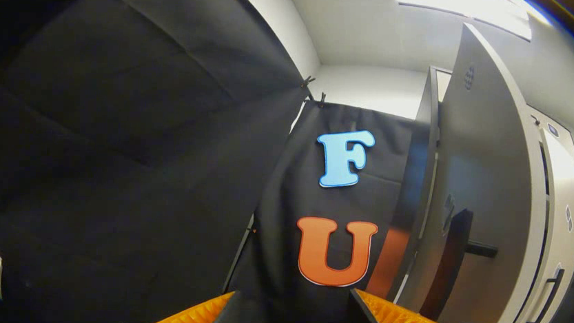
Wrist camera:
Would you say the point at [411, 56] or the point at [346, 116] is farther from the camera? the point at [411, 56]
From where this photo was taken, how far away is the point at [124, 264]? 0.366 m
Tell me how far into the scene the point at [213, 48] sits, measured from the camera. 0.531 m
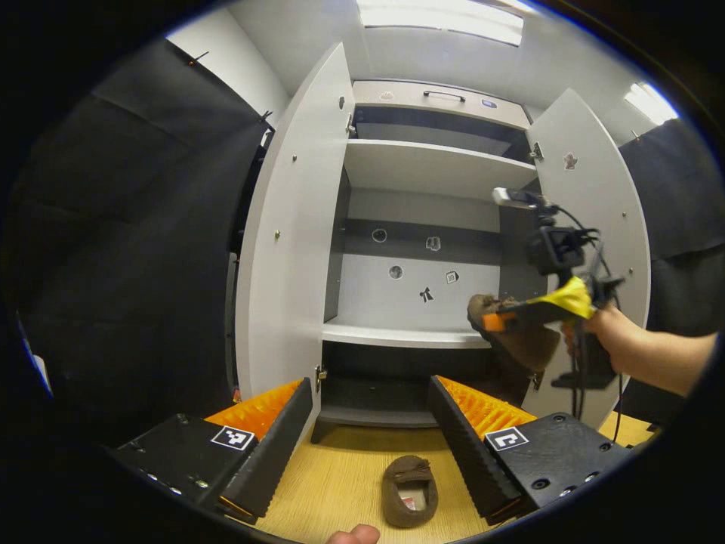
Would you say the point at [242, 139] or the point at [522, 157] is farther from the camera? the point at [242, 139]
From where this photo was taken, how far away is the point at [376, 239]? 0.791 m
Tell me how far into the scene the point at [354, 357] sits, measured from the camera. 0.752 m
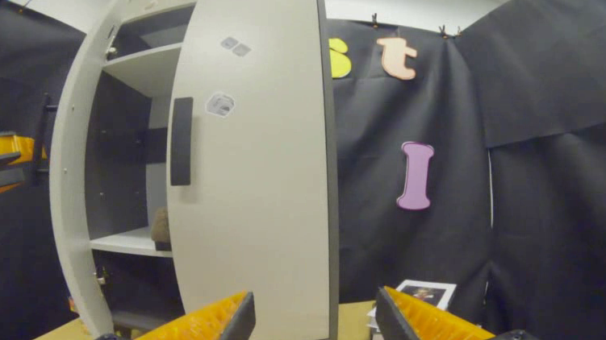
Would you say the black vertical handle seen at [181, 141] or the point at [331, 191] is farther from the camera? the point at [331, 191]
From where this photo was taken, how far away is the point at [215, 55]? 0.382 m
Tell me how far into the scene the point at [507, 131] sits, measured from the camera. 0.789 m
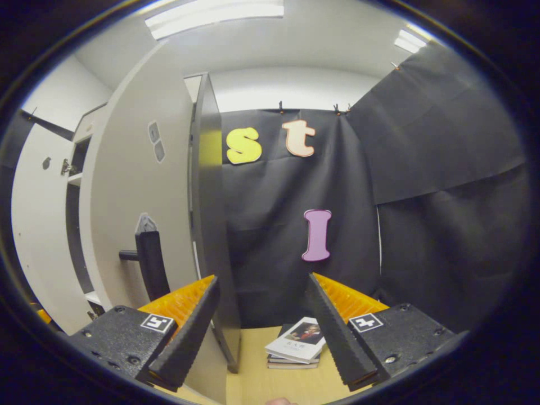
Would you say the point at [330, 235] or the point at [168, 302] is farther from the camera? the point at [330, 235]
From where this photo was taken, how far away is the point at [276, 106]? 1.010 m
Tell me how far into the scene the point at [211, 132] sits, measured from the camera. 0.458 m
